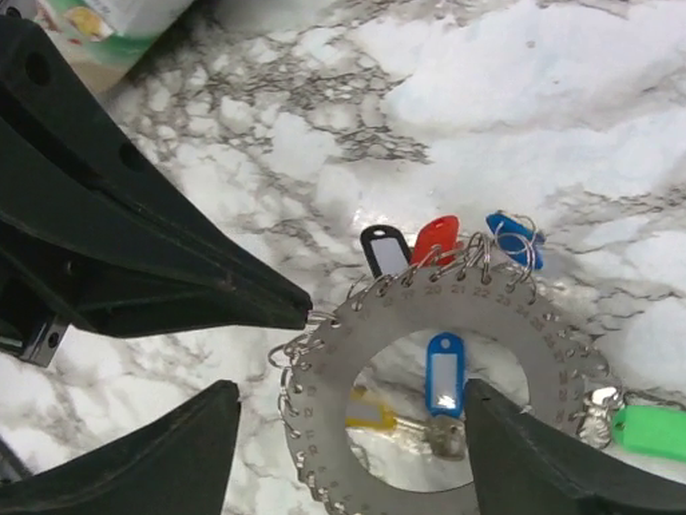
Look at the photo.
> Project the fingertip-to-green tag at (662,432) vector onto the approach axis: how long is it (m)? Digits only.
0.031
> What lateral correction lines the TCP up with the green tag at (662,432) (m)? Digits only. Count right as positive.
0.138
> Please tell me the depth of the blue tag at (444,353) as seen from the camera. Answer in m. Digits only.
0.291
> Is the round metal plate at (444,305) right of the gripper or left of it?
right
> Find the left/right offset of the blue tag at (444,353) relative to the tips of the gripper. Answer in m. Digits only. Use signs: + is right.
0.048
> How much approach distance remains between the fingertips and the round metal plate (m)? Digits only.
0.067
